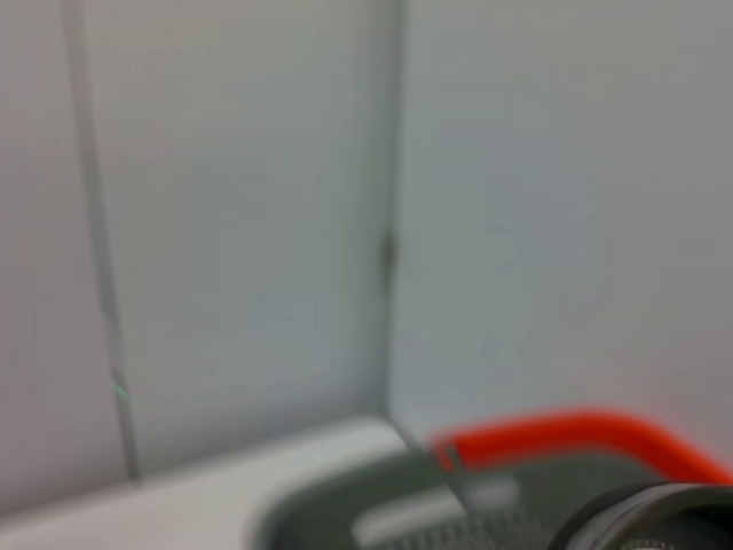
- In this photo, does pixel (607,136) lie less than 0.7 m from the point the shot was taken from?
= Yes.
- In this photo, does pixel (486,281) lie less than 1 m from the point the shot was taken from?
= Yes.
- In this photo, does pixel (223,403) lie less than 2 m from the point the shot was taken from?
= Yes.
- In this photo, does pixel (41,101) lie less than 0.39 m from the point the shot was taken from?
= No.
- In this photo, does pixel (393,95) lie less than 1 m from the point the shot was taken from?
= Yes.
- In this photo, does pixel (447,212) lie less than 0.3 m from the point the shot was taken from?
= No.
